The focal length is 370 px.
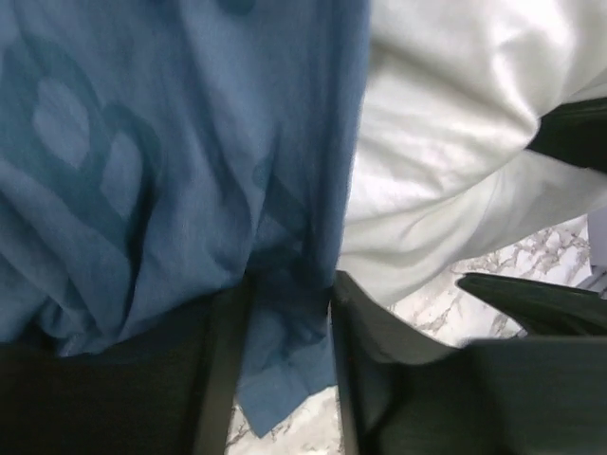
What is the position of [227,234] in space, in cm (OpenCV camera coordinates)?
(-2.3, 0.1, 10.5)

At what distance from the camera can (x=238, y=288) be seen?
4.68 inches

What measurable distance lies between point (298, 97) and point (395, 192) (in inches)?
2.06

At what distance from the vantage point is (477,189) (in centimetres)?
16.3

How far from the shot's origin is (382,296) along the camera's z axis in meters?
0.16

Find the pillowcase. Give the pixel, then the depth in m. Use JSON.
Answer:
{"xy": [142, 142], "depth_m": 0.096}

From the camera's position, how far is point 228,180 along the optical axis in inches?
3.94

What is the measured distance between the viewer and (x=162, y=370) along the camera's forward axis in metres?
0.06

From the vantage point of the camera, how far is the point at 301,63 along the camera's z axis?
0.09 metres

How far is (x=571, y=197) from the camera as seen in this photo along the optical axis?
0.628 feet

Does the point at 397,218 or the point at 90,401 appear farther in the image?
the point at 397,218

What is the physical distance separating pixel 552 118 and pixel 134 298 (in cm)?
17.9

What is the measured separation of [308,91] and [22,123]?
0.07 meters

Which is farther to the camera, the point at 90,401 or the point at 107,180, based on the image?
the point at 107,180

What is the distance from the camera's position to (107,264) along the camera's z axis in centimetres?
10.1

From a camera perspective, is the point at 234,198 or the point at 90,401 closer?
the point at 90,401

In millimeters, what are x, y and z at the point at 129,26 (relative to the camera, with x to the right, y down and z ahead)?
(-42, -49, 87)

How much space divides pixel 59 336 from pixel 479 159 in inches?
6.11
